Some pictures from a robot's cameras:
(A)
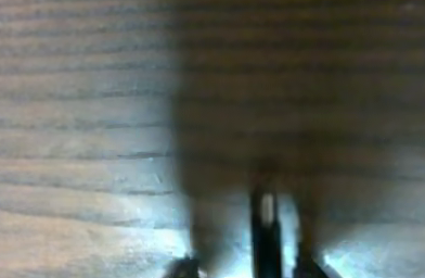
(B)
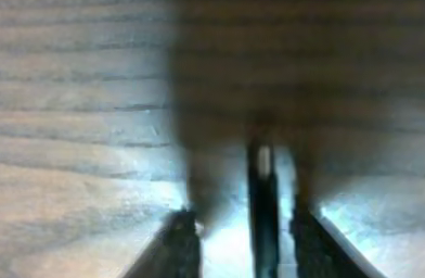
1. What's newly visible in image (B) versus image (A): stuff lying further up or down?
Down
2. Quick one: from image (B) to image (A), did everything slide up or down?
Down
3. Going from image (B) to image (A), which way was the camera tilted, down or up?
Up
